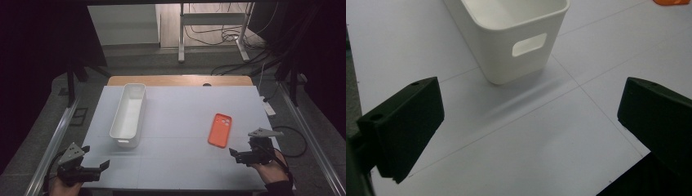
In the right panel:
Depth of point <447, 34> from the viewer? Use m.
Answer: 0.272 m from the camera.
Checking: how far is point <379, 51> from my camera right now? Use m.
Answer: It's 0.246 m away.
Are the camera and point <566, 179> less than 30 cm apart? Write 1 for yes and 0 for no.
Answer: 1
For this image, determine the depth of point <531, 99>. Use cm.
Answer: Somewhere near 22.2 cm.
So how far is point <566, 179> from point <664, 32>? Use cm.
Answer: Around 31.1 cm.
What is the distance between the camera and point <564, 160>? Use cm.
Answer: 18.7 cm, roughly.
